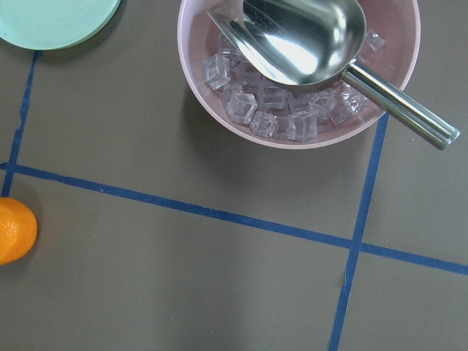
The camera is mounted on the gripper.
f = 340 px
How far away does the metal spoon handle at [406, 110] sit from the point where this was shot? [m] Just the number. 0.254
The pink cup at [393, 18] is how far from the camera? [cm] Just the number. 30.8
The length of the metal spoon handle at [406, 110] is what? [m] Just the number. 0.095
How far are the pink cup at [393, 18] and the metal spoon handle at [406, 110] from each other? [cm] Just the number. 10.9
